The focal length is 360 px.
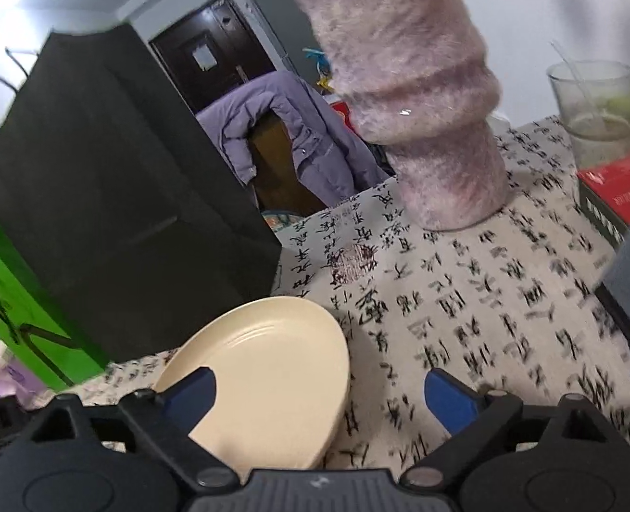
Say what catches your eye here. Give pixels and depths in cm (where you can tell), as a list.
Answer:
- pink-grey textured vase [410,94]: 23.9 cm
- red box [629,186]
- glass jar [597,99]

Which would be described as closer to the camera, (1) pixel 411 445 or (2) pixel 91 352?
(1) pixel 411 445

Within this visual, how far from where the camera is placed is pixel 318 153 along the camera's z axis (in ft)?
3.08

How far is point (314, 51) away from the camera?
2.10 meters

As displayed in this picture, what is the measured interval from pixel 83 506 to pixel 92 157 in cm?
28.8

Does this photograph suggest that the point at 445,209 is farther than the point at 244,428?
Yes

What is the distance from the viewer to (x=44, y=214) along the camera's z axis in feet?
0.95

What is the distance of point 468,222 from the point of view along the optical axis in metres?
0.30

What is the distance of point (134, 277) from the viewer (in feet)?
1.06

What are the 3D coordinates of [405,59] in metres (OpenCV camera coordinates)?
(0.063, -0.141, 0.222)

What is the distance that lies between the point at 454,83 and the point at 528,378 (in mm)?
208

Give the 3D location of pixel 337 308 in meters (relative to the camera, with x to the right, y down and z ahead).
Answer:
(0.019, 0.045, 0.308)

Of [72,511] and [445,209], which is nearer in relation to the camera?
[72,511]

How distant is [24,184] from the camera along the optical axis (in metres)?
0.27

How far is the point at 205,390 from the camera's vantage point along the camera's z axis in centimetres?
11.8

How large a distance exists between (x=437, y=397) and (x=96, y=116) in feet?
0.96

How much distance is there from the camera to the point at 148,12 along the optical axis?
3430 mm

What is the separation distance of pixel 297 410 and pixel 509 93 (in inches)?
32.64
